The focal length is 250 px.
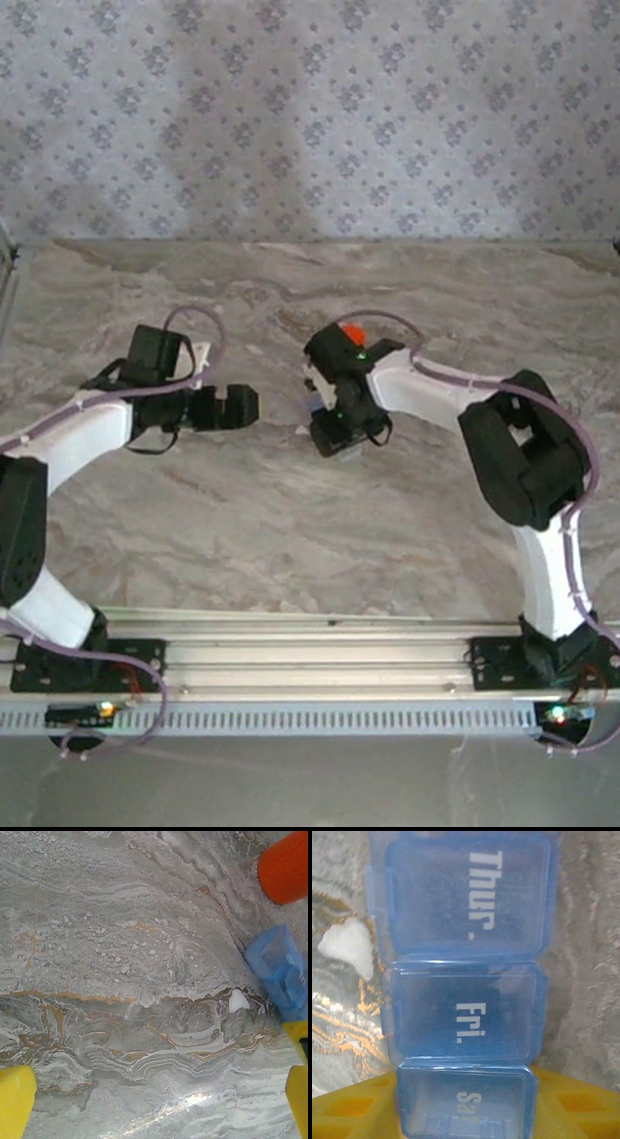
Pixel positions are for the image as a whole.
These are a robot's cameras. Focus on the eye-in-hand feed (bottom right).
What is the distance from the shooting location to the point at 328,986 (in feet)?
0.30

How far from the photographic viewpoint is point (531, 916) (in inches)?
2.55

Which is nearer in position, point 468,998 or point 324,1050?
point 468,998

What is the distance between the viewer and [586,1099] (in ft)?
0.23

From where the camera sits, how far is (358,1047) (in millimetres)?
96

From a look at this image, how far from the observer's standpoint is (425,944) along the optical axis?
2.56 inches

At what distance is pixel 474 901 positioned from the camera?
2.50 inches

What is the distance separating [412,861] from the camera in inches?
2.43

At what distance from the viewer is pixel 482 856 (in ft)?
0.20

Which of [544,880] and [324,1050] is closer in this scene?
[544,880]

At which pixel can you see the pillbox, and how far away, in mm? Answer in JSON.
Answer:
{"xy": [464, 1004], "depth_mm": 67}

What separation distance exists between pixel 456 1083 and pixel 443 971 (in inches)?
1.27

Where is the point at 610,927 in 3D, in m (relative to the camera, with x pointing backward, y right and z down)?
(-0.079, 0.046, -0.018)

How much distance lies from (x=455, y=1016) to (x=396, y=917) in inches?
1.20

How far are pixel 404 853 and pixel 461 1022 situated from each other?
0.149 feet

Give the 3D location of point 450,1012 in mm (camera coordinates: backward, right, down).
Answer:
(-67, -4, 7)

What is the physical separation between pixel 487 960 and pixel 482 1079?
3.3cm
